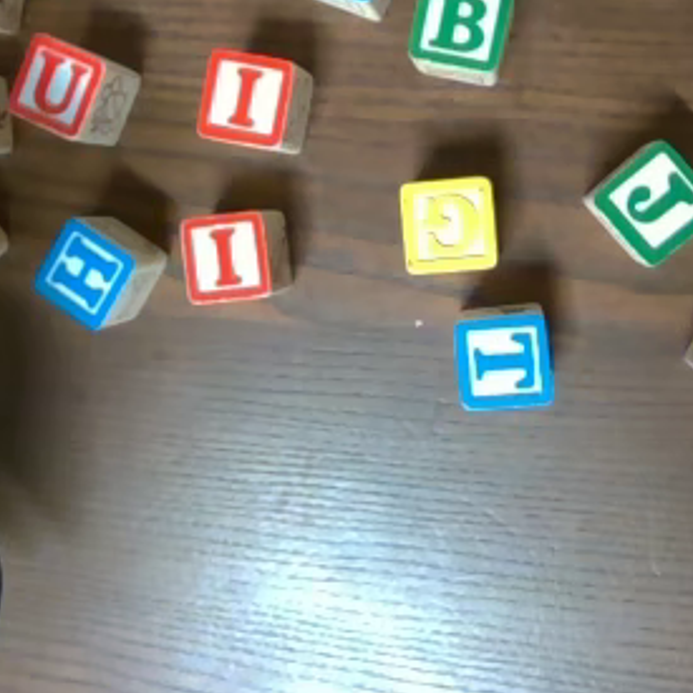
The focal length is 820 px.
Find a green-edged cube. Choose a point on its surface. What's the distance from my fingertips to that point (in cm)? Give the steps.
Where the fingertips would meet: at (383, 546), depth ≈ 9.5 cm
Green-edged cube: at (653, 202), depth ≈ 25.9 cm
Forward = object depth - fingertip depth = 25.9 - 9.5 = 16.4 cm
Right of the fingertips ≈ 8.6 cm
Down from the fingertips ≈ -4.9 cm
Distance = √(forward² + right² + down²) = √(16.4² + 8.6² + (-4.9)²) = 19.2 cm
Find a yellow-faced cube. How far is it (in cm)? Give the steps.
Pixel: (447, 207)
Opposite edges: (445, 182), (453, 270)
Size in the image = √((453 - 445)² + (270 - 182)²) = 88 px
True size ≈ 2.9 cm
Distance from the camera = focal length × true size / size in the image = 820 × 2.9 / 88 = 27.0 cm
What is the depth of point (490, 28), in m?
0.27
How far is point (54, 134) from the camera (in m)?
0.32
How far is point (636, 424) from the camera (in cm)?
29.4
